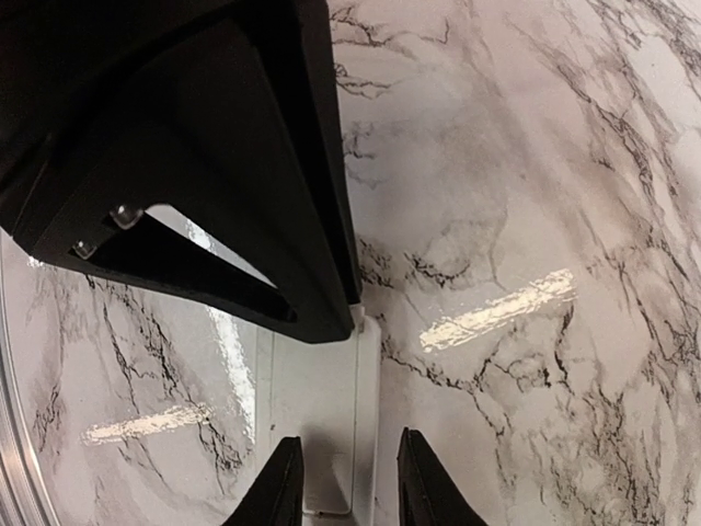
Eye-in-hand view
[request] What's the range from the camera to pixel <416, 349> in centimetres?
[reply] Around 11.9 cm.
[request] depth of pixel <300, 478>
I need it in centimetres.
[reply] Around 8.6 cm.
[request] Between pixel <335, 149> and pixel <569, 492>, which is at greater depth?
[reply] Pixel <569, 492>.
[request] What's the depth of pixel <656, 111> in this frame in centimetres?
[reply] Around 12.0 cm.
